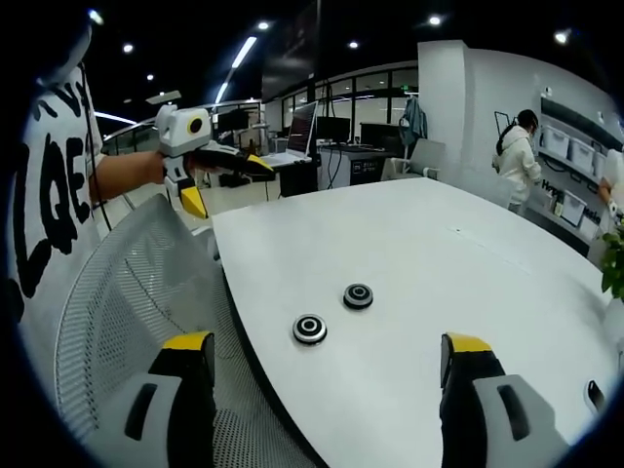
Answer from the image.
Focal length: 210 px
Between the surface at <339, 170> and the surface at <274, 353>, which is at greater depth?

surface at <339, 170>

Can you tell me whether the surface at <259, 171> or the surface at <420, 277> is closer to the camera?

surface at <259, 171>

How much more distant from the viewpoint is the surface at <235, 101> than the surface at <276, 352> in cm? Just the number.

356.3

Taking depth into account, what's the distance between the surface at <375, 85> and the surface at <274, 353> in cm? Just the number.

418.5

